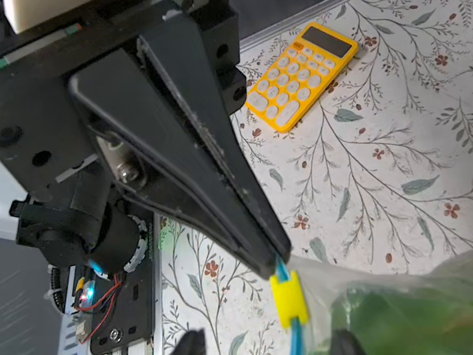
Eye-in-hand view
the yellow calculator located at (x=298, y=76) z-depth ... 49.8 cm
